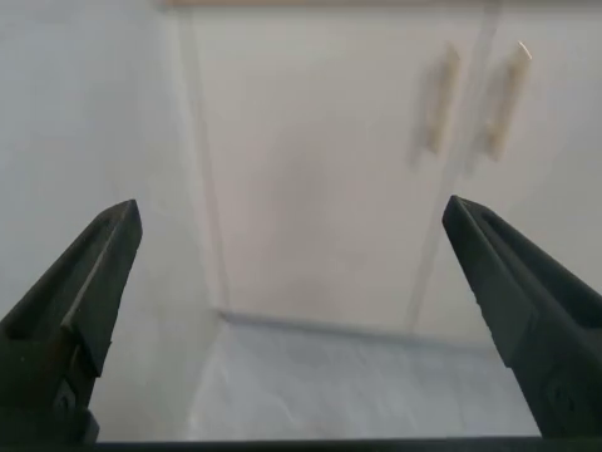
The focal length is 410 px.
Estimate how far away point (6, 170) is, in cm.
38.9
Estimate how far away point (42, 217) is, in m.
0.431
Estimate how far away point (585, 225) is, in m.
0.624
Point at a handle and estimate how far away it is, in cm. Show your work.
Pixel: (521, 60)
Edges: (491, 149), (524, 45)
Span in pixels = √((524 − 491)² + (149 − 45)²) = 109 px
Physical span ≈ 13.8 cm
Depth = focal length × physical span / span in pixels = 410 × 13.8 / 109 = 51.9 cm
